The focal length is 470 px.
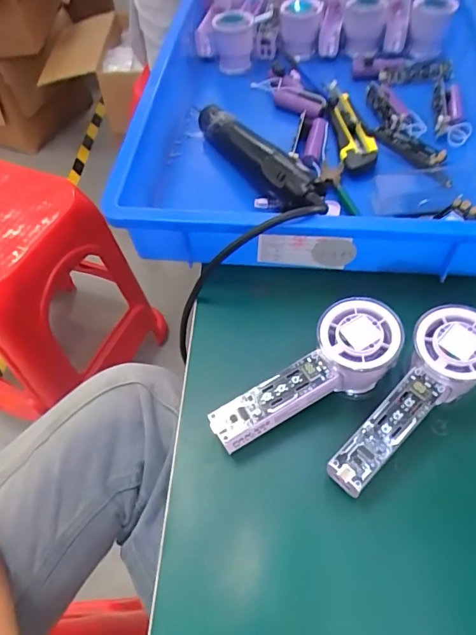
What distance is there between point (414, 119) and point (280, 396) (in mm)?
384

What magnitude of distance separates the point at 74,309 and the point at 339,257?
123.7cm

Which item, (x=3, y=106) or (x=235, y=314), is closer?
(x=235, y=314)

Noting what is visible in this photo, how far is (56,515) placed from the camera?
402 mm

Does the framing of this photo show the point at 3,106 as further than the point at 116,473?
Yes

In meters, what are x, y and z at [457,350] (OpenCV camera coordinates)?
(0.147, 0.022, 0.313)

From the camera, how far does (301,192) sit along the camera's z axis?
42.1 centimetres

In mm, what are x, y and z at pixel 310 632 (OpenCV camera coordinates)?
(50, 215, 318)

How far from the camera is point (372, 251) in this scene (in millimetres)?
396

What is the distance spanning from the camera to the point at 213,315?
16.54 inches

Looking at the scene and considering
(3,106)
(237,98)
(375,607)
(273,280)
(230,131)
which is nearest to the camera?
(375,607)

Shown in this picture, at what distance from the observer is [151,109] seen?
0.482 m

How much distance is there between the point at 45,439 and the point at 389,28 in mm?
643

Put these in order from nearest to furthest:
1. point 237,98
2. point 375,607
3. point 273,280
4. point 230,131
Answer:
point 375,607
point 273,280
point 230,131
point 237,98

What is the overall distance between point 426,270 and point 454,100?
260 millimetres

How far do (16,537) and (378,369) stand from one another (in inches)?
13.29

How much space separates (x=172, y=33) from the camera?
58.5cm

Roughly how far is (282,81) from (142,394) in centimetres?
41.6

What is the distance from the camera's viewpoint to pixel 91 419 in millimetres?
425

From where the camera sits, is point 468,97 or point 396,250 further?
point 468,97

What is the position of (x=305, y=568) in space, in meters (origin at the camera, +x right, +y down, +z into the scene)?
(0.047, 0.177, 0.330)

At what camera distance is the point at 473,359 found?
12.23 inches

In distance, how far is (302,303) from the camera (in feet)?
1.386
